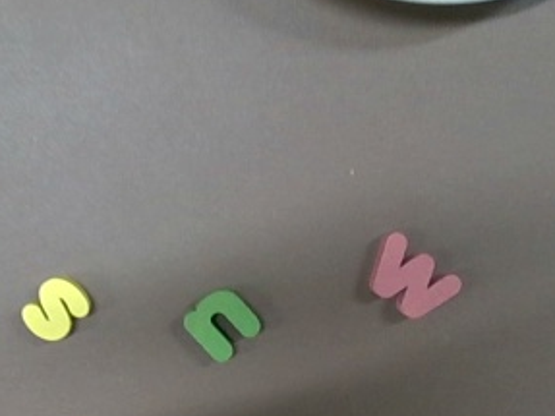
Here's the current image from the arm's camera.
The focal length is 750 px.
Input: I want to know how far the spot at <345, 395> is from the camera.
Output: approximately 11.9 inches
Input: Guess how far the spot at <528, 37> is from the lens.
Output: approximately 12.2 inches
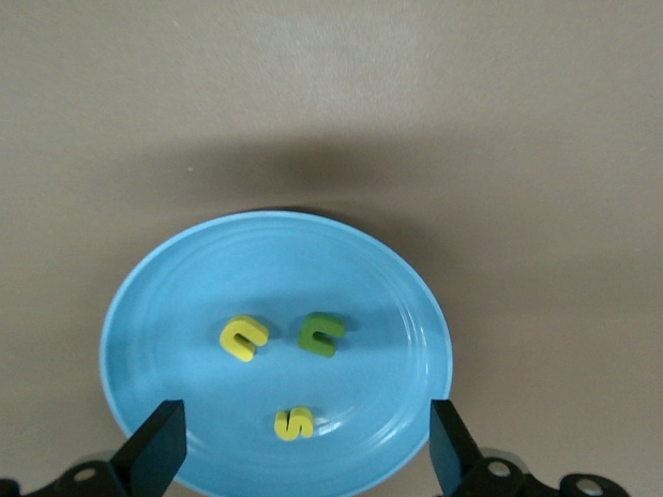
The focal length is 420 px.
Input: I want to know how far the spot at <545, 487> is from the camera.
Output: approximately 4.1 inches
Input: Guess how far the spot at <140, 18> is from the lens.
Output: approximately 7.7 inches
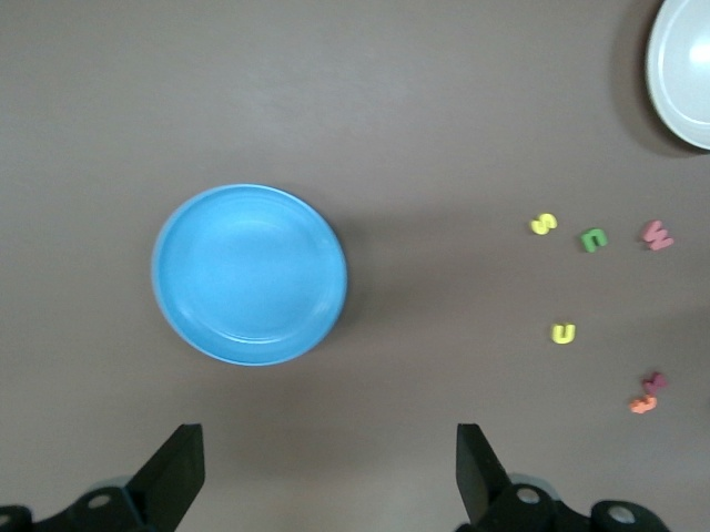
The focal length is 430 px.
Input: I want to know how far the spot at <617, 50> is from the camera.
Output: approximately 17.2 inches
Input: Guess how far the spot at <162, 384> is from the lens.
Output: approximately 19.5 inches
